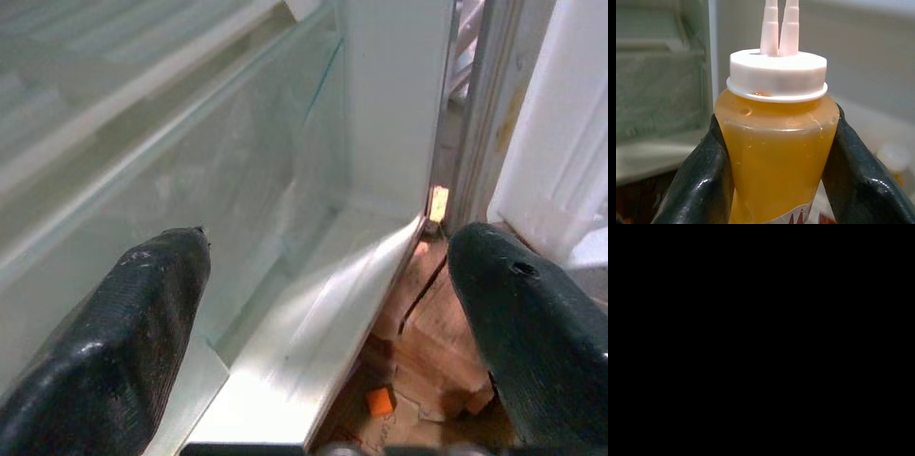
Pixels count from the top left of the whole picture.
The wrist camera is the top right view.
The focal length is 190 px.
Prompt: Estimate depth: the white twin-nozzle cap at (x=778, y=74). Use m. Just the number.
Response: 0.056

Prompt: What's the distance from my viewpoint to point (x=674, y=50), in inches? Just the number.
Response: 14.7

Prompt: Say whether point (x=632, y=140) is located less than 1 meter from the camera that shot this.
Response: Yes.

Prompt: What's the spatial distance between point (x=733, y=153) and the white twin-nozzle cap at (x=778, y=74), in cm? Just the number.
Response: 3.0

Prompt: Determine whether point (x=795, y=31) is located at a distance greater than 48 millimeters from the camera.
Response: Yes.

